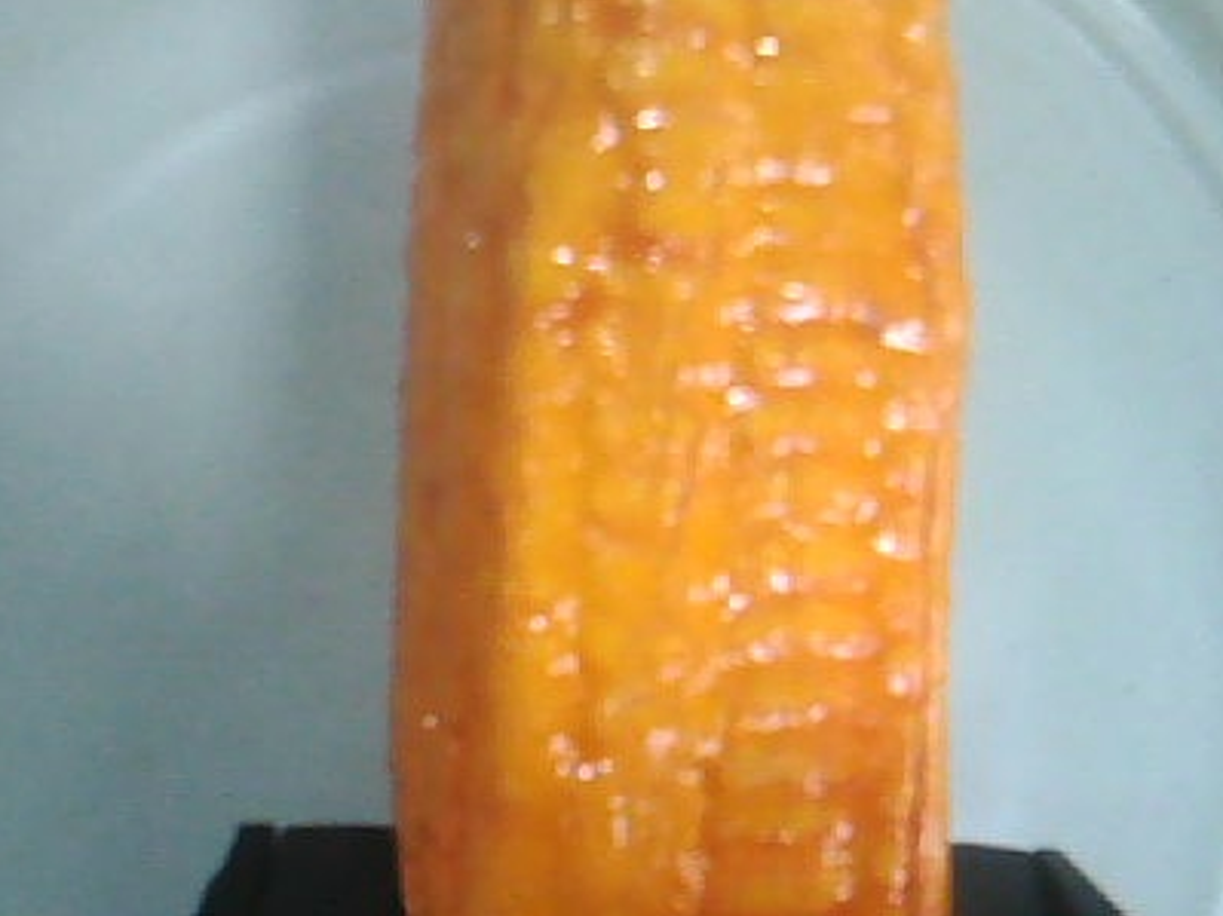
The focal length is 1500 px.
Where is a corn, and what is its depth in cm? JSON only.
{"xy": [694, 298], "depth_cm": 8.7}
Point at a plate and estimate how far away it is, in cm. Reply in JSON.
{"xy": [38, 212], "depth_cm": 12.0}
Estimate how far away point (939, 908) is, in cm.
9.3
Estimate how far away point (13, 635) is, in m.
0.122
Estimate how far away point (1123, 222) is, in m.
0.141
